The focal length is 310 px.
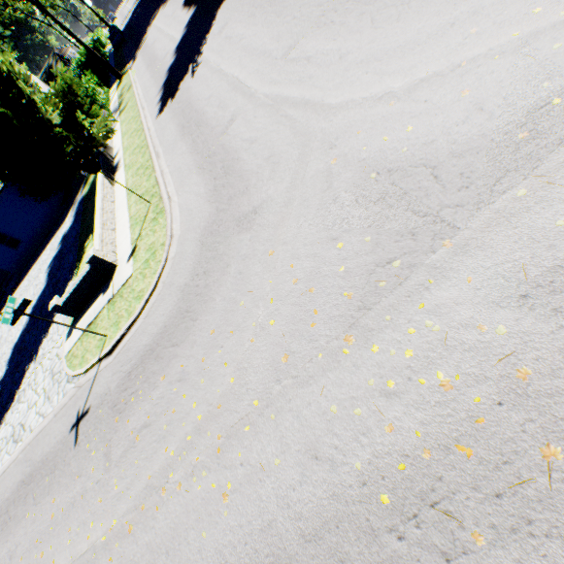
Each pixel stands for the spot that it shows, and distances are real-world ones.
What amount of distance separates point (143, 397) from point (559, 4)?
9.75 metres

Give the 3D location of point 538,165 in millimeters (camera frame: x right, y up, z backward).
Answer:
(3003, 1359, -3730)

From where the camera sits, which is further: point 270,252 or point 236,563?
point 270,252

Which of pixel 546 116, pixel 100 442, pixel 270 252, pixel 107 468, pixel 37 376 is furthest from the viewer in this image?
pixel 37 376

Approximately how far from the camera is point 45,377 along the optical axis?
11350mm

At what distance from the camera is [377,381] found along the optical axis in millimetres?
3852

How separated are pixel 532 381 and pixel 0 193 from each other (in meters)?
28.6

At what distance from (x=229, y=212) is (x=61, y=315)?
33.9 feet

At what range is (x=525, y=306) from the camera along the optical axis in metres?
3.24

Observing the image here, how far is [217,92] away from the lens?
38.5ft

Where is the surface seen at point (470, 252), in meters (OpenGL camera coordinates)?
(2.27, 0.34, -3.80)

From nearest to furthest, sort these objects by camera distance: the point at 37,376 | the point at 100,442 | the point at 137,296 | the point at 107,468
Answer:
the point at 107,468 → the point at 100,442 → the point at 137,296 → the point at 37,376

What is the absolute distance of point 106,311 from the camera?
32.8ft

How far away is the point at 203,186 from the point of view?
9.28 m

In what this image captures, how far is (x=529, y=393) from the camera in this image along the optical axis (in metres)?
2.94

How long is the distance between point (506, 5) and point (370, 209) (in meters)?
3.69

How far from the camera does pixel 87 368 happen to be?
30.1ft

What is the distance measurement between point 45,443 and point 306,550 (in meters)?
9.52

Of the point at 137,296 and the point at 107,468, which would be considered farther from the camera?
the point at 137,296

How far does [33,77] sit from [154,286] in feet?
110

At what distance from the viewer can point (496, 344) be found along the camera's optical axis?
3.26 m

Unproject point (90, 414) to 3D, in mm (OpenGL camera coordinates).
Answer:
(-5114, -3538, -8119)

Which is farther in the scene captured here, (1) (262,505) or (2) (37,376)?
(2) (37,376)
